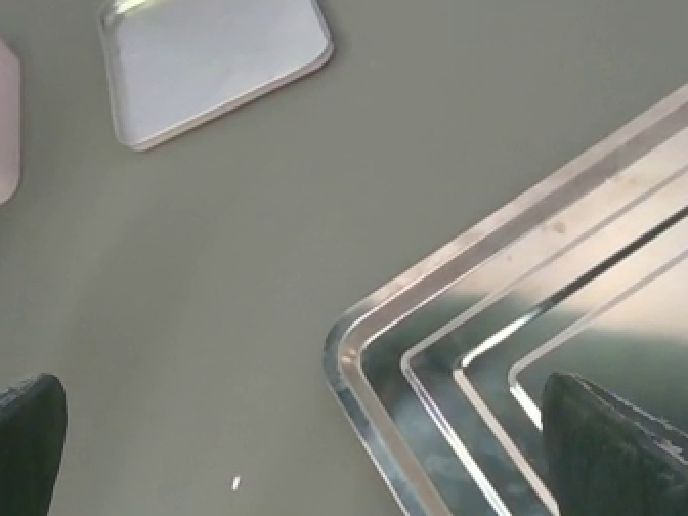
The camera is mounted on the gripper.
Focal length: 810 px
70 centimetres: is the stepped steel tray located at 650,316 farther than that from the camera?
No
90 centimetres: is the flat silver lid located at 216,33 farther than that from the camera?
No
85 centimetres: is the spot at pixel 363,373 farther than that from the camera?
No
